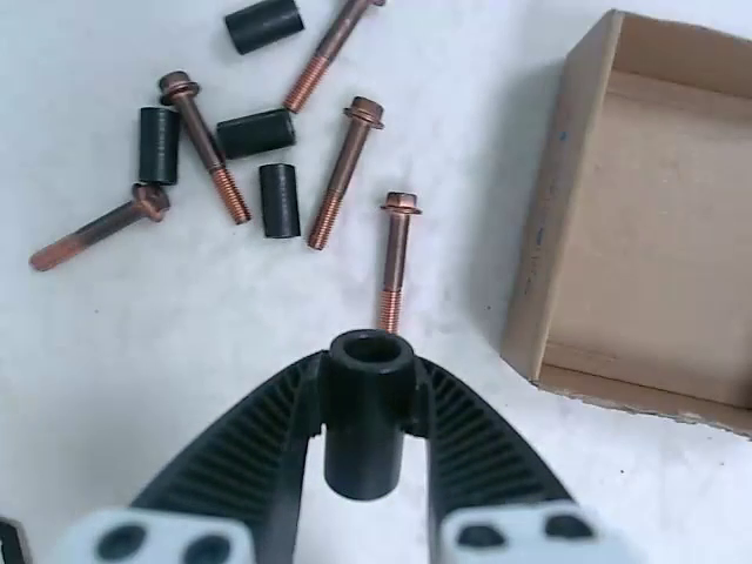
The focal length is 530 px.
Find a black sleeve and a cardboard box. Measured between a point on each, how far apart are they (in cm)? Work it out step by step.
Black sleeve: pixel (361, 437), depth ~ 12.4 cm
Cardboard box: pixel (563, 200), depth ~ 21.6 cm
Gap across the image ~ 10.4 cm
Depth gap = 21.6 - 12.4 = 9.2 cm
Distance = sqrt(gap across the image**2 + depth gap**2) = sqrt(10.4**2 + 9.2**2) = 13.9 cm
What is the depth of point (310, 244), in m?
0.257
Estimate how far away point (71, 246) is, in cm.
25.6
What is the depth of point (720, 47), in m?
0.211
